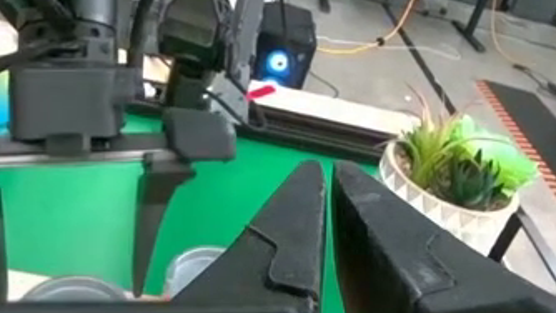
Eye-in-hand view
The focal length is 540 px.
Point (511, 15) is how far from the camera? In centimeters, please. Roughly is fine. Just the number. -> 473
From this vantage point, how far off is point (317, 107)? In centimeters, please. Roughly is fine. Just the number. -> 82
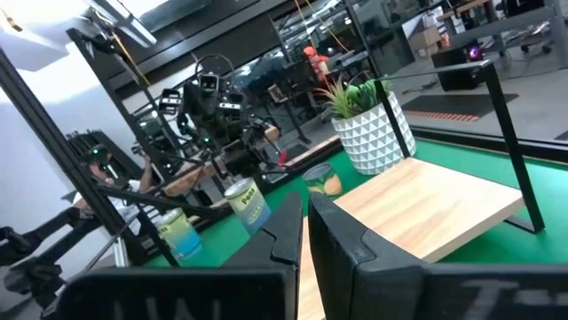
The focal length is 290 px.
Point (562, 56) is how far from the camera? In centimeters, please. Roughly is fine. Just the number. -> 241
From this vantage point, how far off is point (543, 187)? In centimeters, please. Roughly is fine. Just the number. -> 34
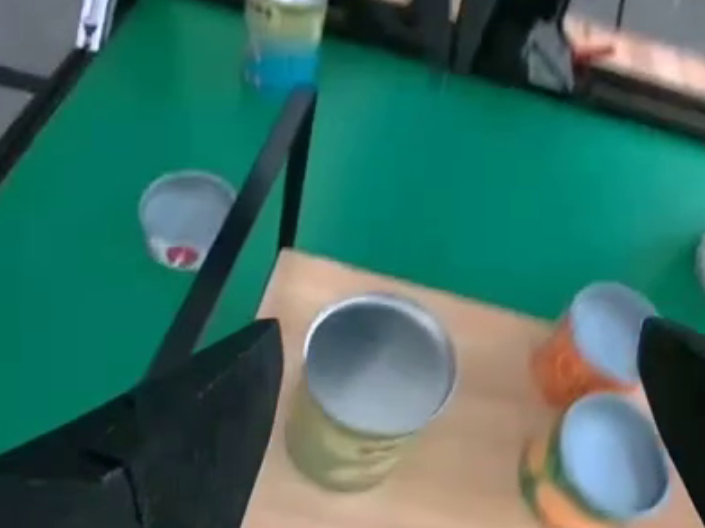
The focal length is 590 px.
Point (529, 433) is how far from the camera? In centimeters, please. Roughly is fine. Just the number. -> 35
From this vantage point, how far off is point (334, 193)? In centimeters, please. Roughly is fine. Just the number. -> 48
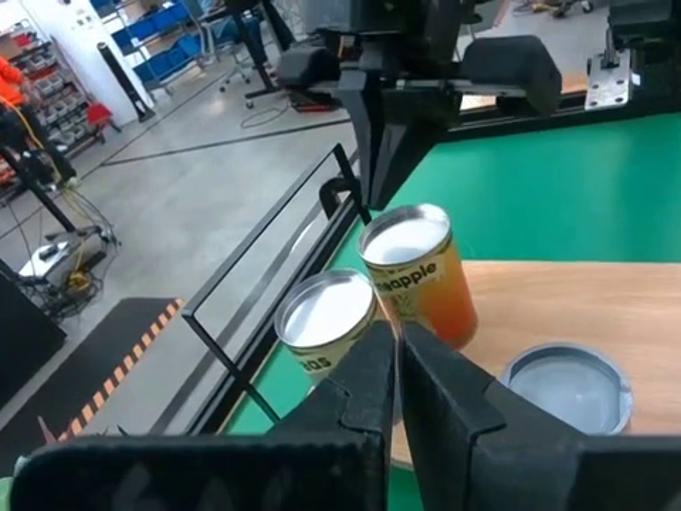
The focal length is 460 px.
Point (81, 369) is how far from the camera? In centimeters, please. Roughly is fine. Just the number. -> 223
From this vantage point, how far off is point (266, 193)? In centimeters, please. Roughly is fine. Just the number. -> 301
